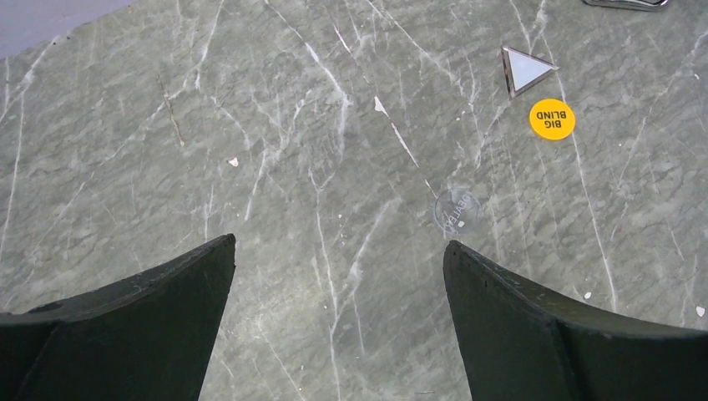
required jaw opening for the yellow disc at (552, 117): 5.0 cm
